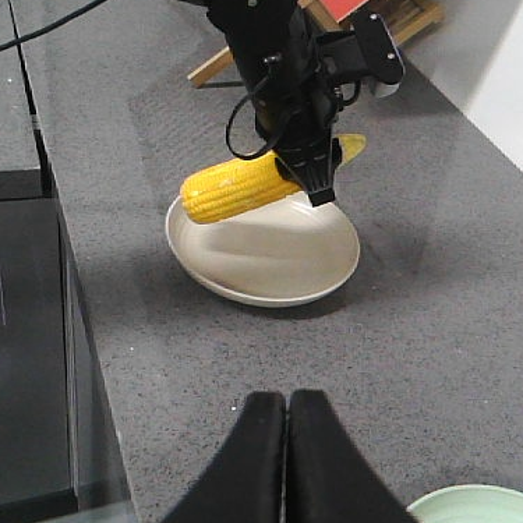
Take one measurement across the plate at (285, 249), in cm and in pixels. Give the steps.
Physical size: about 18.3 cm
Edge pixels: (174, 255), (358, 246)
Apparent size = sqrt((358 - 174)^2 + (255 - 246)^2) = 184 px
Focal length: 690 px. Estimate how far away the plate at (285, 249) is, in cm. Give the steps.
Depth = focal length * physical size / apparent size = 690 * 18.3 / 184 = 68.6 cm
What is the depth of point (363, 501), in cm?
8.1
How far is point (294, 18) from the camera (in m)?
0.440
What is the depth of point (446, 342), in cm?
65.3
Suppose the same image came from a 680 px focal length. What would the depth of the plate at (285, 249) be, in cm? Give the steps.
Depth = focal length * physical size / apparent size = 680 * 18.3 / 184 = 67.6 cm
